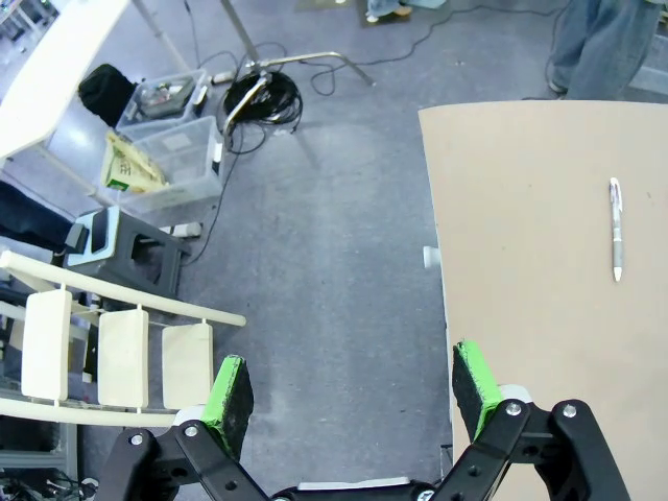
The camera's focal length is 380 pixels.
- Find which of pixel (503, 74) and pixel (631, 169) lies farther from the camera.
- Probably pixel (503, 74).
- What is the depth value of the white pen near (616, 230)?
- Maybe 38 cm.
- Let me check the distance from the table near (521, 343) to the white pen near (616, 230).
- Around 19 cm.
